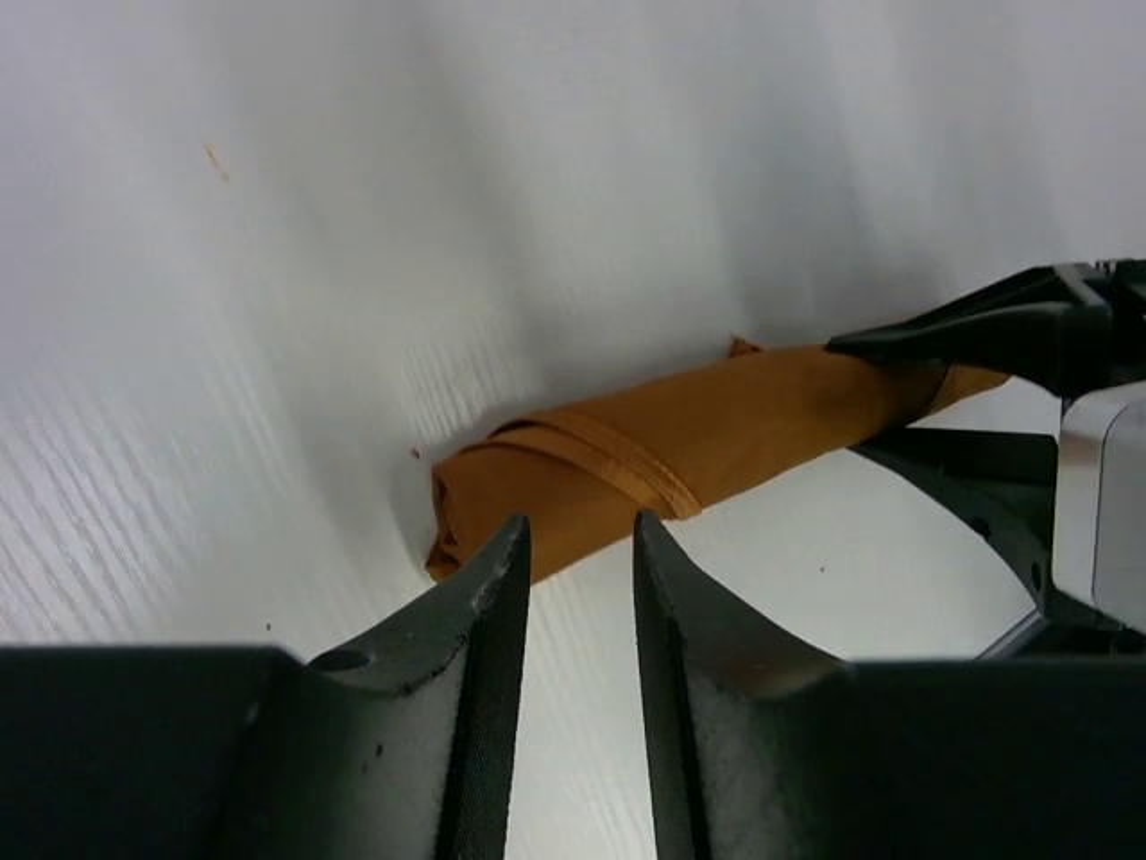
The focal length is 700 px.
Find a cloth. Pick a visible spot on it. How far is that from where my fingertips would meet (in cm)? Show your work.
Where the fingertips would meet: pixel (575, 521), depth ≈ 14.9 cm
Cloth: pixel (670, 447), depth ≈ 21.7 cm
Forward = object depth − fingertip depth = 21.7 − 14.9 = 6.8 cm
Right of the fingertips ≈ 2.9 cm
Down from the fingertips ≈ -1.4 cm
Distance = √(forward² + right² + down²) = √(6.8² + 2.9² + (-1.4)²) = 7.5 cm
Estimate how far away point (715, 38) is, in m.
0.255
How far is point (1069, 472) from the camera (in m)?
0.133
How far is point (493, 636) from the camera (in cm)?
9.0
